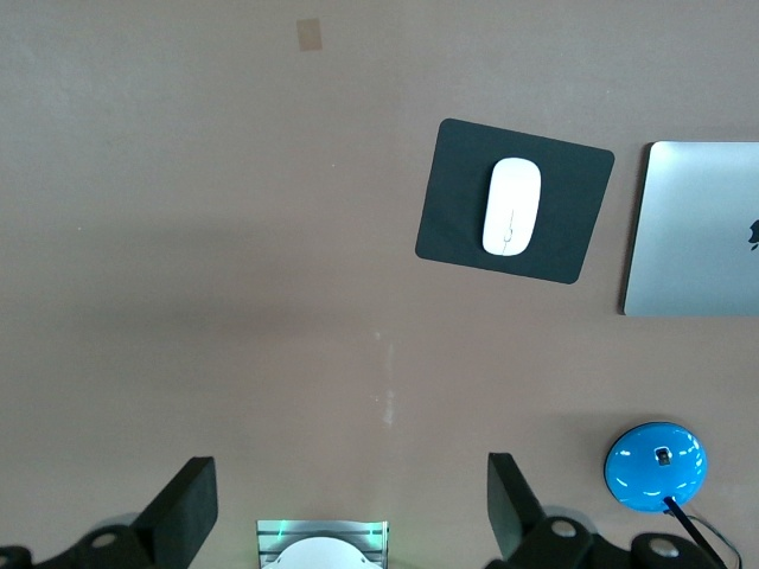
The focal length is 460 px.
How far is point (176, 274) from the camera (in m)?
0.558
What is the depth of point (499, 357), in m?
0.601
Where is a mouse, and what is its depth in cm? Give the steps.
Position in the image: (511, 208)
Endpoints: (504, 256), (520, 158)
Size in the image = √((520 − 504)² + (256 − 158)²) = 99 px
True size ≈ 11.3 cm
Depth = focal length × true size ÷ size in the image = 460 × 11.3 ÷ 99 = 52.5 cm
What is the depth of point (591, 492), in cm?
66.9
